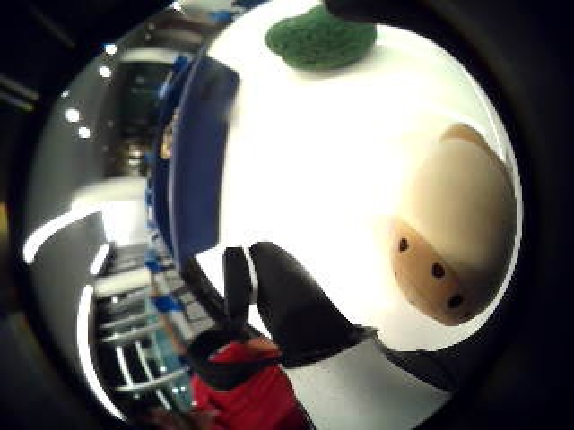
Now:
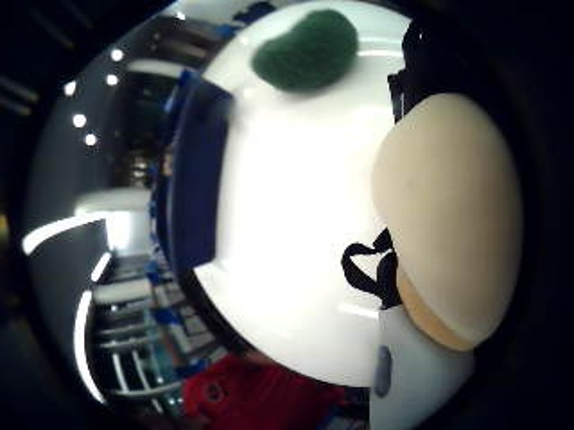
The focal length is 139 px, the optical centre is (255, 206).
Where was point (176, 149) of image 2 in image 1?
[176, 132]
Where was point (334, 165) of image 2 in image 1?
[348, 150]
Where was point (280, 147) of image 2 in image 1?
[290, 129]
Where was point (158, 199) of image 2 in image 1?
[156, 186]
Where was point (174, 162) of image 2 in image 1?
[174, 146]
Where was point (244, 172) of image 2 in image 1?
[250, 155]
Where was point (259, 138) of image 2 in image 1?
[266, 120]
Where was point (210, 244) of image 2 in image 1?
[213, 230]
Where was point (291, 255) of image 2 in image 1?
[301, 241]
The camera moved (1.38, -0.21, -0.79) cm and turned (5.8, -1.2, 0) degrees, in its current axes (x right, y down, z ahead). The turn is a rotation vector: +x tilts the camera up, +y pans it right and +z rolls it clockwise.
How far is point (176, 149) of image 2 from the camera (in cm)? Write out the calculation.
Same point in image 1: (176, 132)
Lens distortion: too large to triangulate
Depth by eye ≈ 18.1 cm
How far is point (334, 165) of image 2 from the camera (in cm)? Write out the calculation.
Same point in image 1: (348, 150)
Lens distortion: too large to triangulate
Depth by eye ≈ 12.1 cm
